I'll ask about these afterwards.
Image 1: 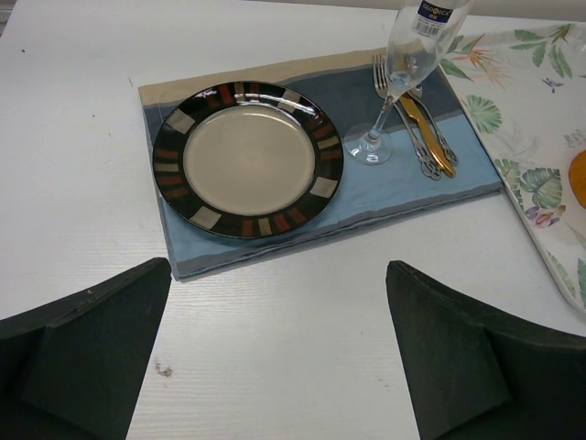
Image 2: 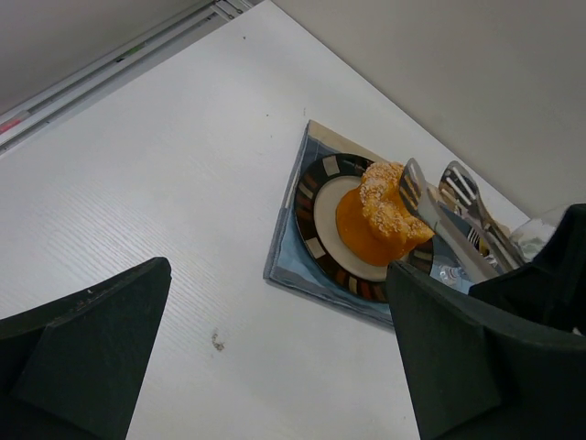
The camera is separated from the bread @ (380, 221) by 40.7 centimetres.
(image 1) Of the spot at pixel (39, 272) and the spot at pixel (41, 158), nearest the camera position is the spot at pixel (39, 272).
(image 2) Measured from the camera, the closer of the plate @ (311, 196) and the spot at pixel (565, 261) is the spot at pixel (565, 261).
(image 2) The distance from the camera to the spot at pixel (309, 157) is 50.5 centimetres.
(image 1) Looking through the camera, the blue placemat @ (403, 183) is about 43.9 centimetres away.
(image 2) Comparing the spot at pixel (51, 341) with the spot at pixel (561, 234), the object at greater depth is the spot at pixel (561, 234).
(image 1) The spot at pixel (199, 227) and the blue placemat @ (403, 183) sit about 24.9 centimetres from each other.
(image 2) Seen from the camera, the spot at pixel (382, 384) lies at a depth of 41.3 centimetres.
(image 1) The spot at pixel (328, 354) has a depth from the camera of 35.5 centimetres.
